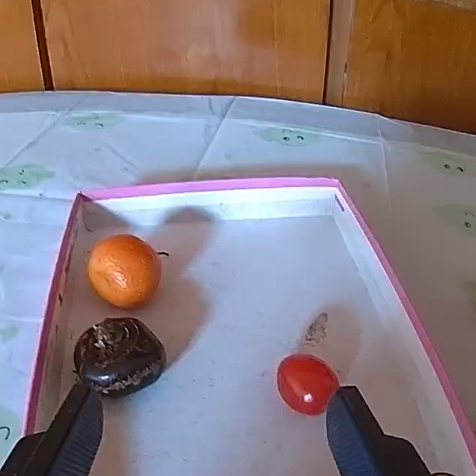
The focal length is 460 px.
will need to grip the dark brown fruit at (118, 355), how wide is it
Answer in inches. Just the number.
1.7
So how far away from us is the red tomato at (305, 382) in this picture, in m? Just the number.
0.201
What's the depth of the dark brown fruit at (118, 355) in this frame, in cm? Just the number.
20.7
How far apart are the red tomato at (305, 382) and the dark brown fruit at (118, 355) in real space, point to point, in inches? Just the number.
3.4
